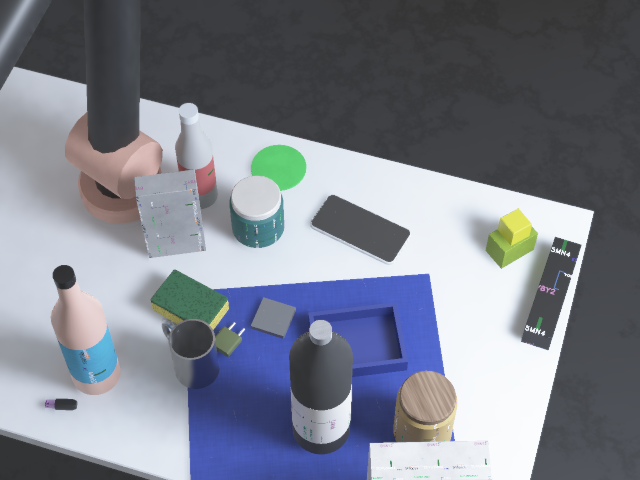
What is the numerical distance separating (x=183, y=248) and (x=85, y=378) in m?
0.293

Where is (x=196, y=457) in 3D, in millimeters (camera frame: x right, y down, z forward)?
(-187, 329, 1914)

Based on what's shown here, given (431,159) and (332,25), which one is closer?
(431,159)

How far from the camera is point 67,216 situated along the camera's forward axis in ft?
7.071

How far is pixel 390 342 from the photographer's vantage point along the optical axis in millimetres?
2016

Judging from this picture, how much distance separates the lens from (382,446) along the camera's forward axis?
171.3cm

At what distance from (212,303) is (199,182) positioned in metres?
0.213

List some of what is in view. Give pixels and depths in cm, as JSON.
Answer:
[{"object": "sponge", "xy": [189, 300], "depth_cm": 202.2}, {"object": "box", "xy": [551, 293], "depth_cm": 202.5}]

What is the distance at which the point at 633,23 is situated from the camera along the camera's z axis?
3.215 metres

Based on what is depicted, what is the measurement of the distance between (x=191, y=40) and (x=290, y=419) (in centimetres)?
149.1

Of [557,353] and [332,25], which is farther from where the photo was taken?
[332,25]

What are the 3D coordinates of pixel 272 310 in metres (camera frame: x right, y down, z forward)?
(-0.076, 0.114, 2.040)

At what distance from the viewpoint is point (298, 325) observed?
2.036 m

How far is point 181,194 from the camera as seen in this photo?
1971 mm

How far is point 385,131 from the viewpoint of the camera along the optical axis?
119.29 inches

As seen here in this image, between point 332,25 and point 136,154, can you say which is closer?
point 136,154

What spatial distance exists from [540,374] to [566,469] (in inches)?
25.34

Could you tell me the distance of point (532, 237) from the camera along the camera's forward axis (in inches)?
81.59
